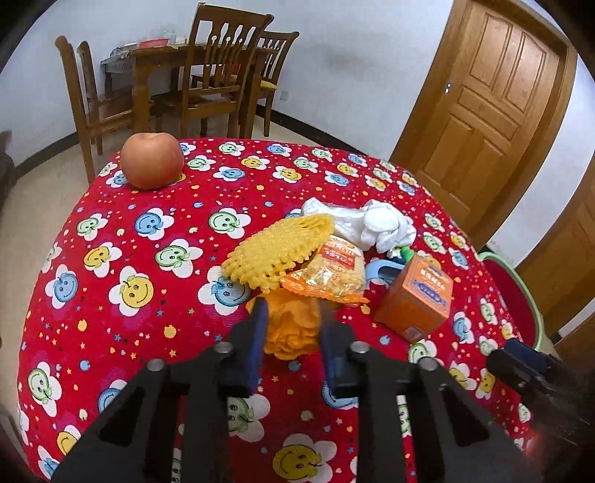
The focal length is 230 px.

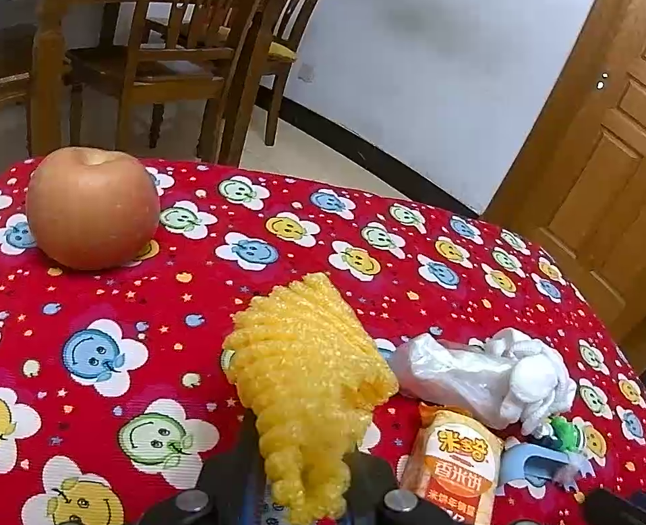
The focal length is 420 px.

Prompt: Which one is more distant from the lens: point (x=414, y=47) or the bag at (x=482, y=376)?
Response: Point (x=414, y=47) lies farther out.

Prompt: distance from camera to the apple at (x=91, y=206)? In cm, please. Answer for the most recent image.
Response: Roughly 17.8 cm.

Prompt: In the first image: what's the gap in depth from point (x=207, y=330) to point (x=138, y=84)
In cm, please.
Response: About 47.4 cm further away.

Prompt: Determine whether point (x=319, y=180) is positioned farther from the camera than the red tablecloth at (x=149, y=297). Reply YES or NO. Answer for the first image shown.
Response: YES

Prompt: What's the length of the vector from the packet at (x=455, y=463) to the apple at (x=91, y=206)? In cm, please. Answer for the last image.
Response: Estimated: 20.2 cm.

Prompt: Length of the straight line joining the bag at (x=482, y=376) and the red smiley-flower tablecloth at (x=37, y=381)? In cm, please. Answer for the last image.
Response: About 20.4 cm.

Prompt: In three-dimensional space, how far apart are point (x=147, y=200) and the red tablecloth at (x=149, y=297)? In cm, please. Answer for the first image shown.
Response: roughly 11.5 cm

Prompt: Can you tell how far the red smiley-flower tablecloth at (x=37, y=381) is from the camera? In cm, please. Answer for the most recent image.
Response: Around 13.9 cm.

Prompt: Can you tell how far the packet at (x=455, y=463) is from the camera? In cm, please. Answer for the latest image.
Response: Roughly 15.1 cm.

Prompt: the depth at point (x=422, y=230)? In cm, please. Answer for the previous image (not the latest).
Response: 27.4 cm or so.

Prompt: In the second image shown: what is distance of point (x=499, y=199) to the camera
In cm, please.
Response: The camera is 157.7 cm from point (x=499, y=199).

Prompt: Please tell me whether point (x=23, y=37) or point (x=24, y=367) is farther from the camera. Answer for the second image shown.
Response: Point (x=23, y=37) is more distant.

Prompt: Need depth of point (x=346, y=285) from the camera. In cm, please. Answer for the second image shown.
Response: That's 25.7 cm.

